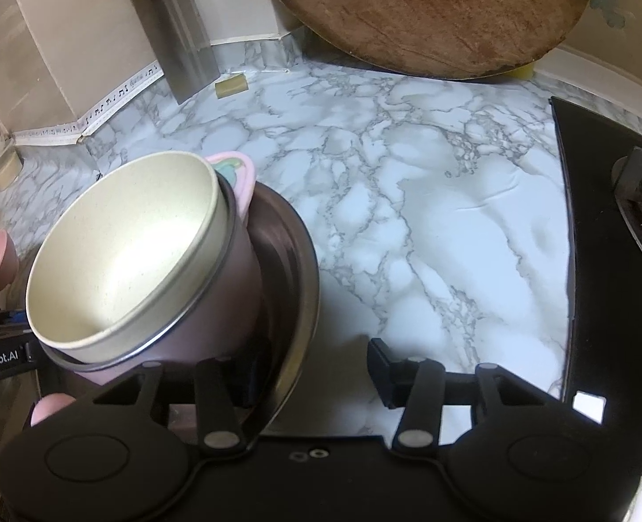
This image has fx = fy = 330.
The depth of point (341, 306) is 193 mm.
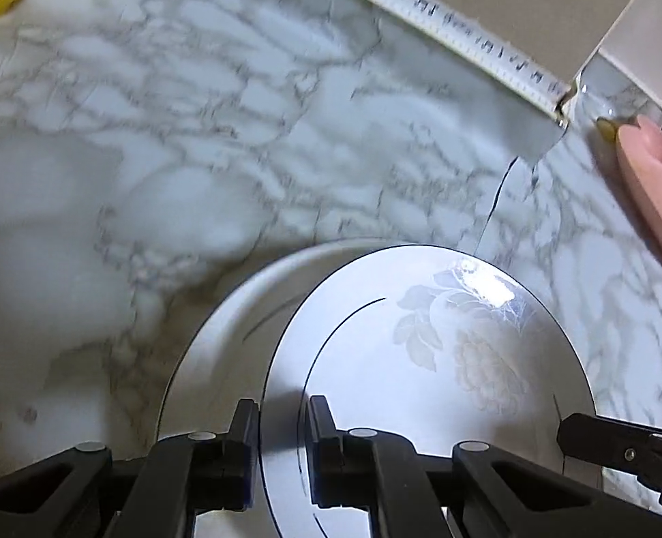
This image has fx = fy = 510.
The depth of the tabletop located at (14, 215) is 214 mm.
